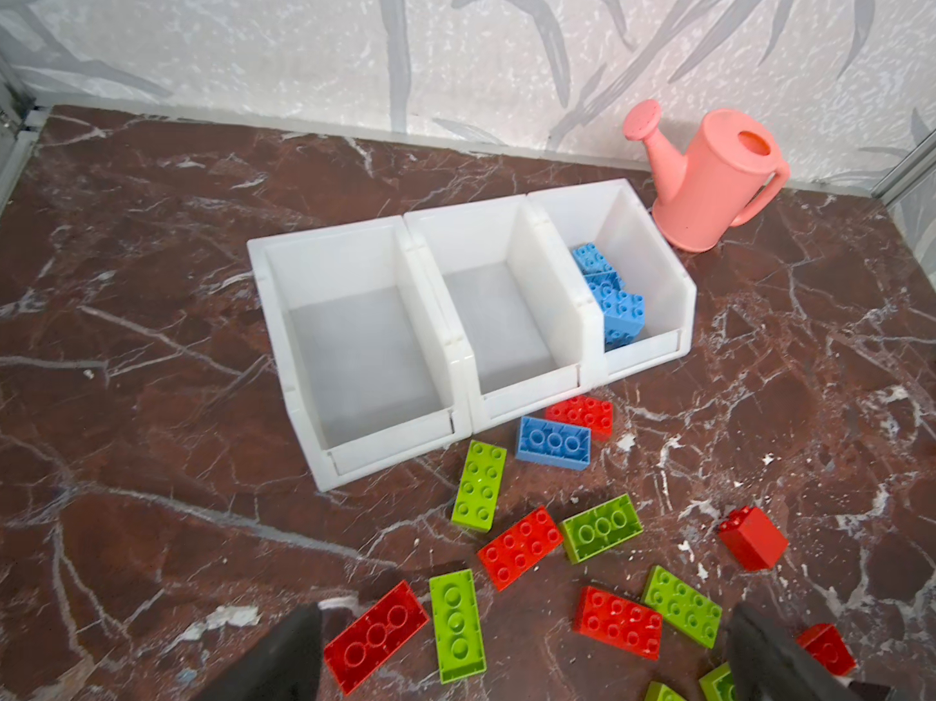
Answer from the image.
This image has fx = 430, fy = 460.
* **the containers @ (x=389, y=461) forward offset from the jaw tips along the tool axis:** 212 millimeters
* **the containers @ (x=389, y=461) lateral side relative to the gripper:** Left
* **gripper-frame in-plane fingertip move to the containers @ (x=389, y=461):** 99 millimeters to the left, 111 millimeters down
